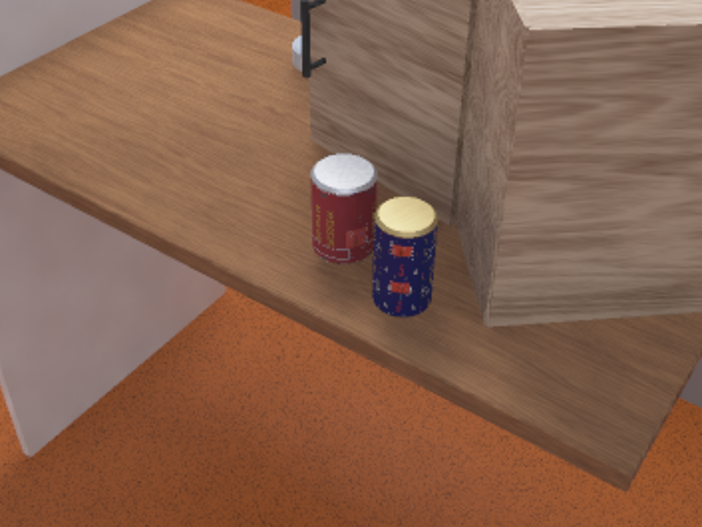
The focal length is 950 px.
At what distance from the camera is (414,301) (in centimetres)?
102.2

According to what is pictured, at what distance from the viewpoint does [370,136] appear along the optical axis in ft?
3.891

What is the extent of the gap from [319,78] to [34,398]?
91.1 centimetres

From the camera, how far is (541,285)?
995 mm

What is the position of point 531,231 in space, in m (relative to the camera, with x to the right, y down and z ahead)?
(0.181, -0.032, 0.944)

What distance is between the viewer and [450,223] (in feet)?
3.784

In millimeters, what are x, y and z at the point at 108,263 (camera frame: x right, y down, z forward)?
(-449, -1, 1785)

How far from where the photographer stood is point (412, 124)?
43.93 inches

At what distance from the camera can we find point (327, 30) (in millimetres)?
1152

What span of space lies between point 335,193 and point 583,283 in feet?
0.929

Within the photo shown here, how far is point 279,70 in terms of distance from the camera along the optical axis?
4.705ft

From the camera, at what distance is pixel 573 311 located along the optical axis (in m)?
1.026

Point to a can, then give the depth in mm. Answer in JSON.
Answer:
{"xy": [343, 207], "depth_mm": 1045}
